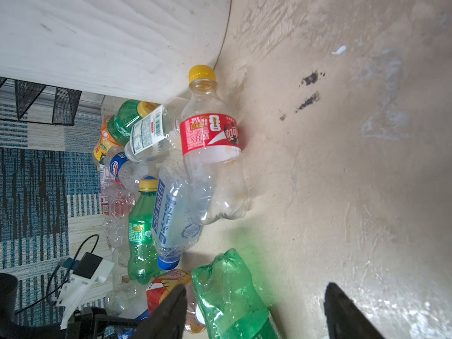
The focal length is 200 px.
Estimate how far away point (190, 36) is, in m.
0.22
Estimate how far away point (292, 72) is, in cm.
18.8
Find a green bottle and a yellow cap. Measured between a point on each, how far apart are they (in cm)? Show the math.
Green bottle: at (142, 266), depth ≈ 33.2 cm
Yellow cap: at (201, 71), depth ≈ 21.8 cm
Gap across the image ≈ 27.1 cm
Depth gap = 33.2 - 21.8 = 11.4 cm
Total distance = √(gap across the image² + depth gap²) = √(27.1² + 11.4²) = 29.4 cm
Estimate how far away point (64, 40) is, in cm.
17.1
